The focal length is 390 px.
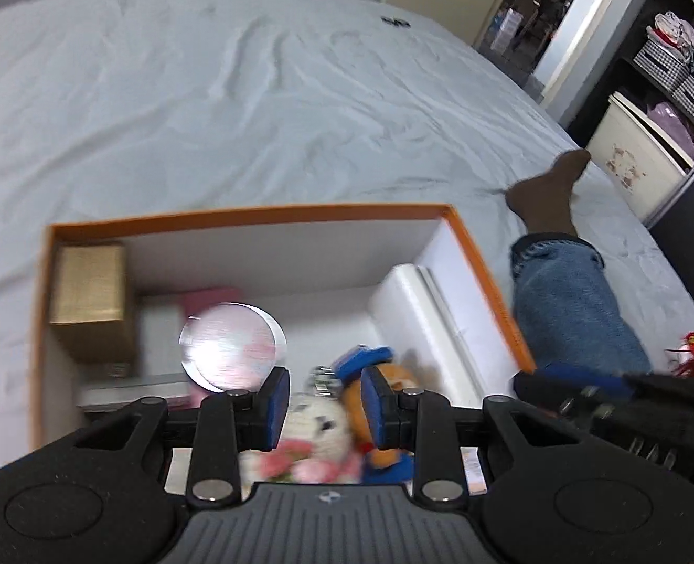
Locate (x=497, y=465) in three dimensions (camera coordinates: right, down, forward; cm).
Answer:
(3.5, 4.2, 7.8)

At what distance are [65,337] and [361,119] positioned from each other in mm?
529

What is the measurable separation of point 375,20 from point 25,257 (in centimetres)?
114.4

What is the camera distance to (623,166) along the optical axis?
1658 millimetres

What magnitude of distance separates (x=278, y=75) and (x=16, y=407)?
2.015 feet

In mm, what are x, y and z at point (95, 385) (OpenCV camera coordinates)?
(-171, 71, 222)

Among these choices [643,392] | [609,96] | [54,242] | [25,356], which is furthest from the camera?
[609,96]

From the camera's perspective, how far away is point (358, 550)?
49 mm

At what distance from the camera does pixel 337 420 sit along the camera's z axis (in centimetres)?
25.7

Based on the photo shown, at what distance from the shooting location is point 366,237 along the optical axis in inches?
12.32

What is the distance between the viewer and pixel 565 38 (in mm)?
2571

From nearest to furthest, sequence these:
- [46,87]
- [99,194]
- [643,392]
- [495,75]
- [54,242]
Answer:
[643,392]
[54,242]
[99,194]
[46,87]
[495,75]

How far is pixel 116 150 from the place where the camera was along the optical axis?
39.9 cm

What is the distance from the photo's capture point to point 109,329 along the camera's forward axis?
20.2cm

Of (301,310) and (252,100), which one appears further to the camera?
(252,100)

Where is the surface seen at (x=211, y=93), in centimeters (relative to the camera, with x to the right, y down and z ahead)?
(-20.3, -28.6, 51.9)

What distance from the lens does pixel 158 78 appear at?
0.51m

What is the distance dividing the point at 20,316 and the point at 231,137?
33.5 cm

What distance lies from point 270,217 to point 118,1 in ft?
3.21

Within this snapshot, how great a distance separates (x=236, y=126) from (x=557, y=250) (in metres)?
0.43

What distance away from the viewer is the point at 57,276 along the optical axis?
19.3 centimetres

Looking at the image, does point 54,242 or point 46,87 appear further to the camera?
point 46,87

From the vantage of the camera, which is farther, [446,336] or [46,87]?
[46,87]
